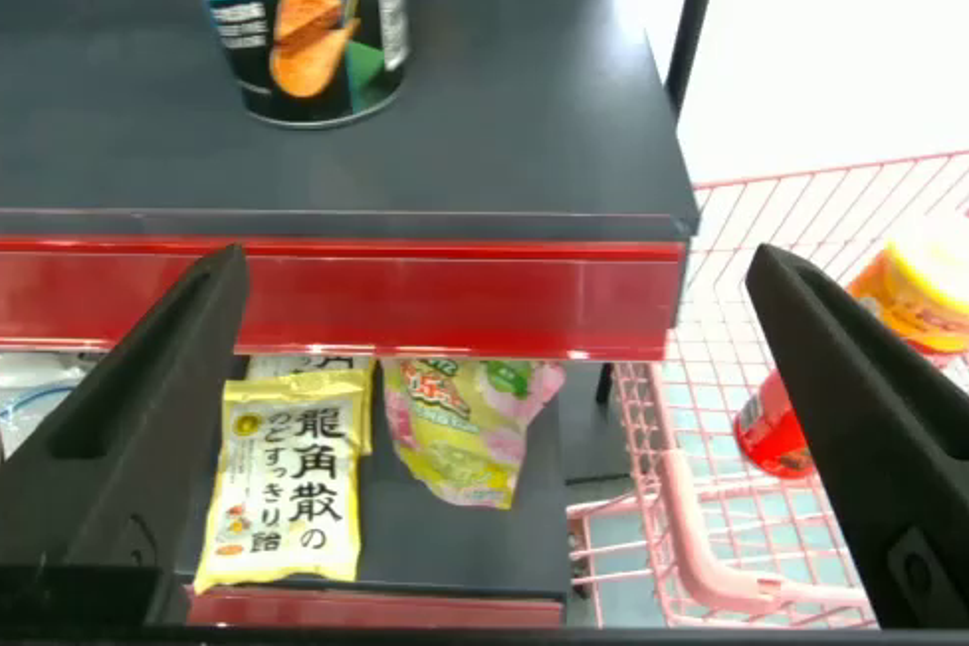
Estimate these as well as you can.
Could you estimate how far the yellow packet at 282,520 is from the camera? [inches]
20.4 in.
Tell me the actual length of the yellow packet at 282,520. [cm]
I'd put the yellow packet at 282,520 at 17.5 cm.
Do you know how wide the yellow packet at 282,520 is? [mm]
Approximately 120 mm.
